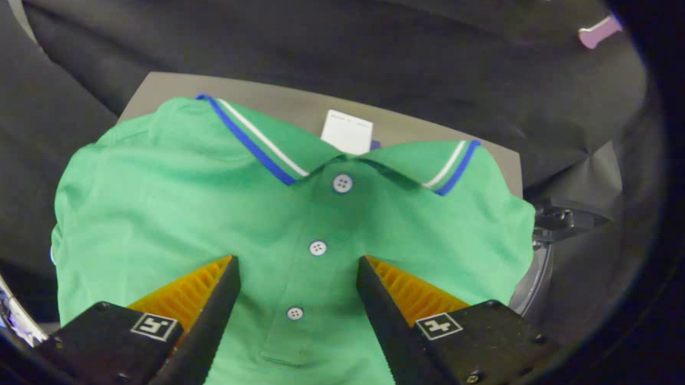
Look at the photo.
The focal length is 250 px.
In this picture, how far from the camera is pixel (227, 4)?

0.325 meters

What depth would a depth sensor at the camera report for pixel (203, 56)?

0.484 meters

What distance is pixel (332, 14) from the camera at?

0.389 meters

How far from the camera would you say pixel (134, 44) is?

0.370 meters

